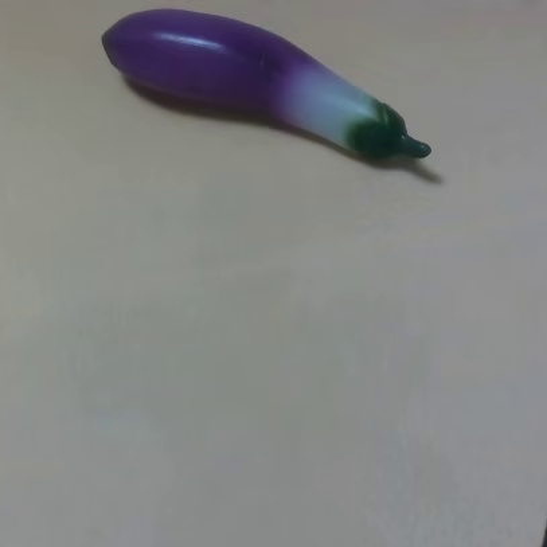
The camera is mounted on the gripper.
Q1. Estimate the eggplant's real width, not how big it looks in the image. A rough figure will do.
A1. About 0.04 m across.

Q2. how long is the thing, the eggplant
A rough figure will do.
A2. It comes to about 0.18 m.

Q3. At what distance from the camera does the eggplant appear? A rough figure will do.
A3. Maybe 0.47 m.

